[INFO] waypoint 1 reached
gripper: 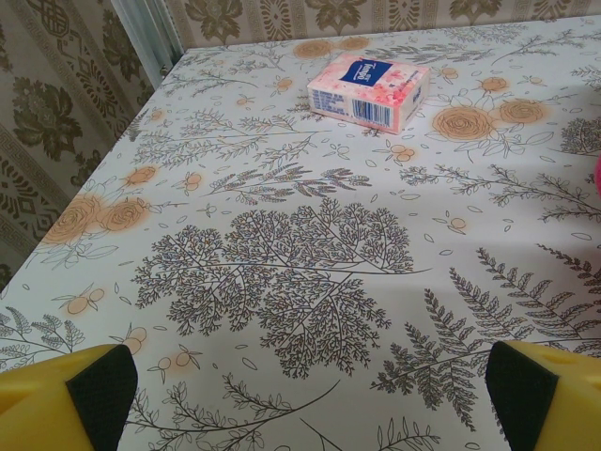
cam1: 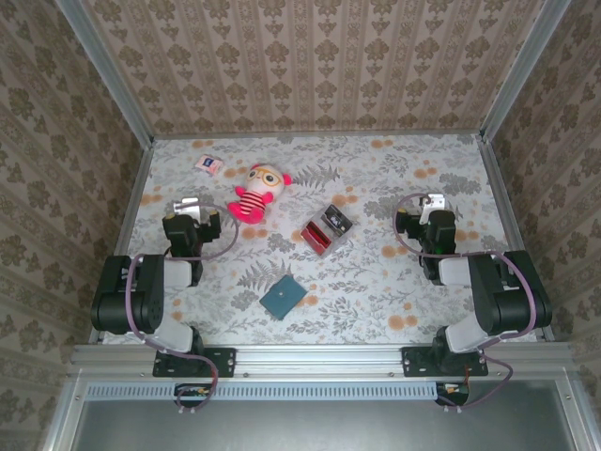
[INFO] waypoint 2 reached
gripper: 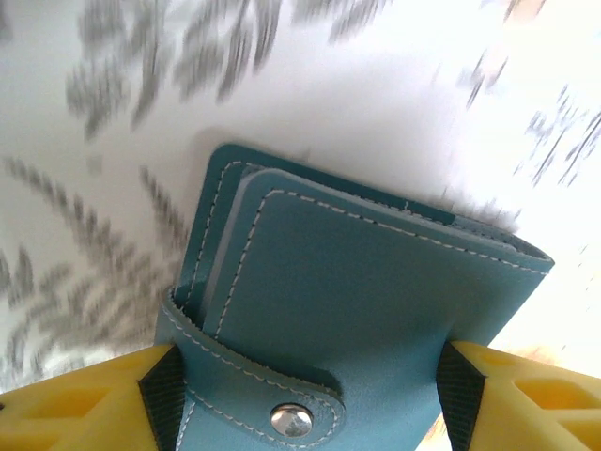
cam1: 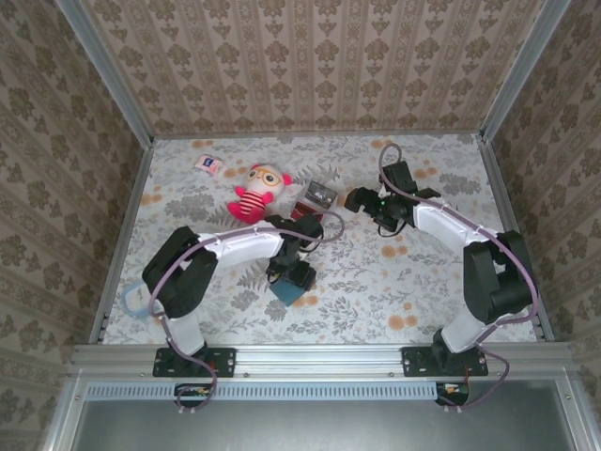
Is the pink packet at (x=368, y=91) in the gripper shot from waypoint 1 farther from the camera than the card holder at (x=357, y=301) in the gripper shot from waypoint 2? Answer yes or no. Yes
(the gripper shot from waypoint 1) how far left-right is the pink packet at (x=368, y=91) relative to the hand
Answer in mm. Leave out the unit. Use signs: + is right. 42
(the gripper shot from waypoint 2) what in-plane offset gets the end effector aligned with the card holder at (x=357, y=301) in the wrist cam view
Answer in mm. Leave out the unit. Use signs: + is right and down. (10, -22)
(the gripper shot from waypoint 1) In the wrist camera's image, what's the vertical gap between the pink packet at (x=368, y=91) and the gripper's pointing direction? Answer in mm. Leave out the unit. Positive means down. -46
